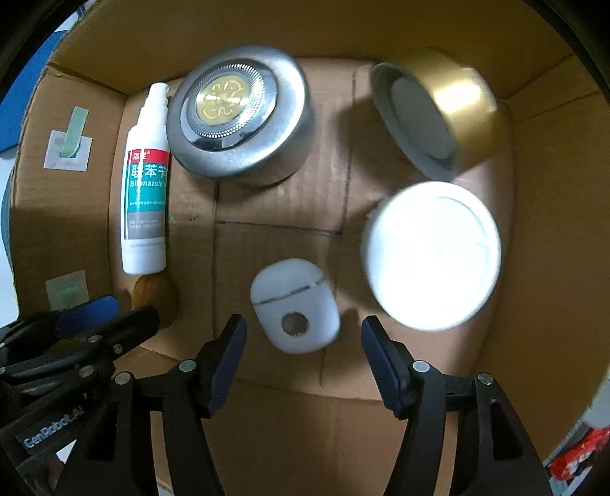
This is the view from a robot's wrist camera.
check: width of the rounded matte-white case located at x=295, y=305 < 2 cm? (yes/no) No.
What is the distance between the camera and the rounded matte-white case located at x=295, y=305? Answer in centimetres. 13.0
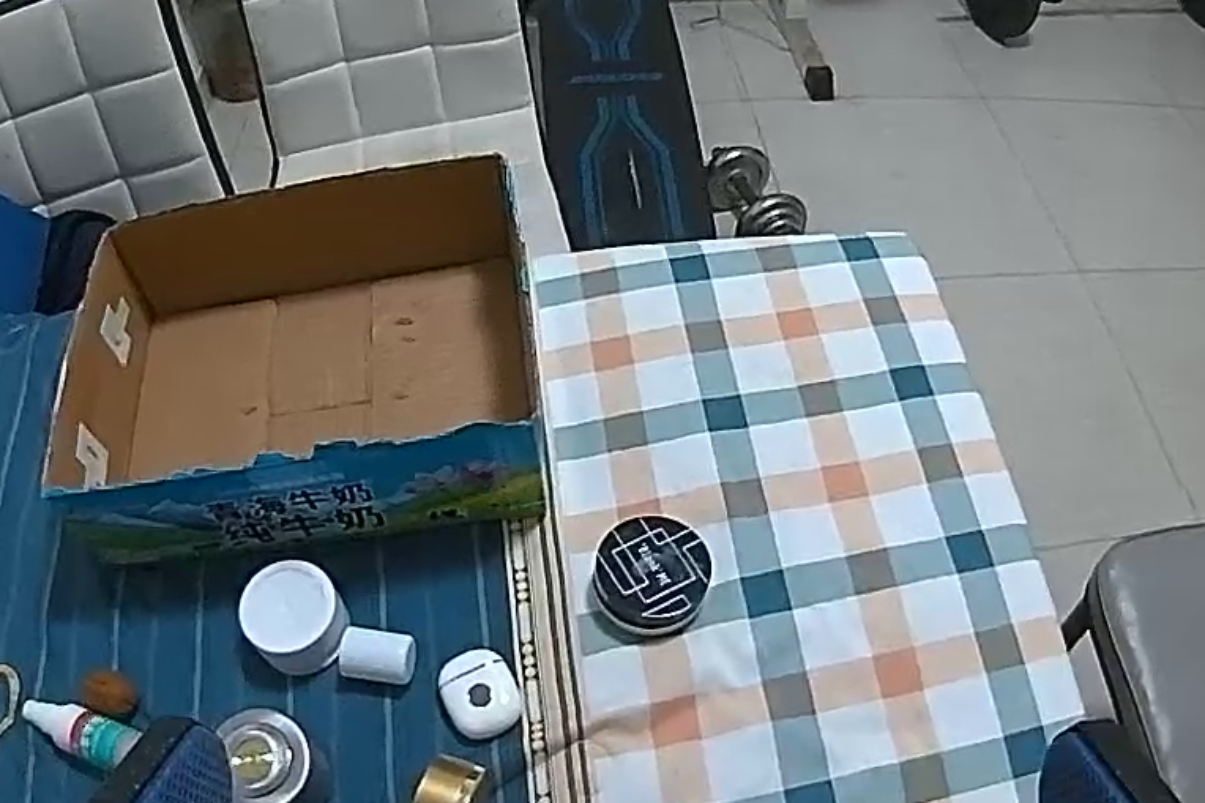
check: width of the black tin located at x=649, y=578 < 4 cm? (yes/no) No.
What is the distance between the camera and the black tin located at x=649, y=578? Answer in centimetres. 59.8
